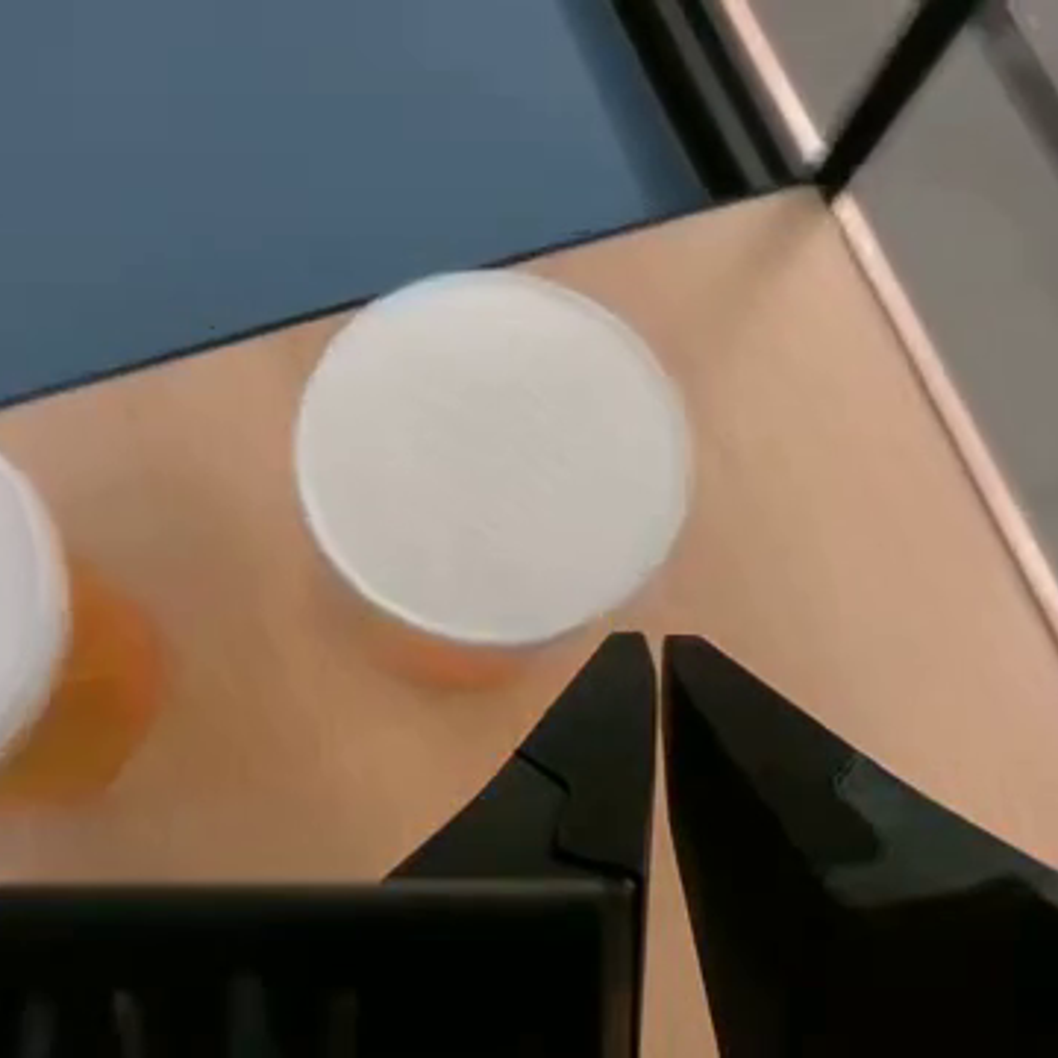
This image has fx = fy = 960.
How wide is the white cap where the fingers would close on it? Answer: Looks like 1.8 in.
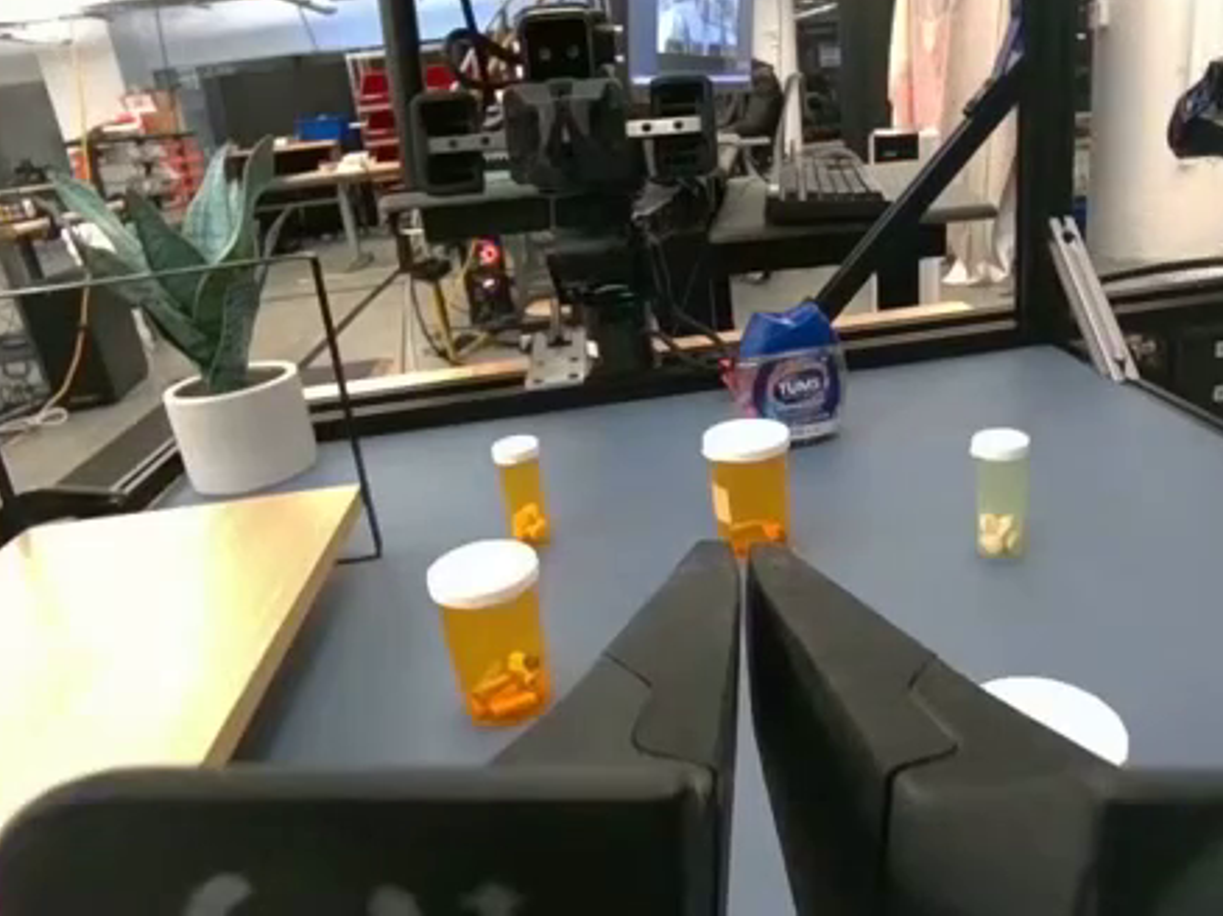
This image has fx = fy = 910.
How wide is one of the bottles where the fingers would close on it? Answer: Looks like 1.3 in.
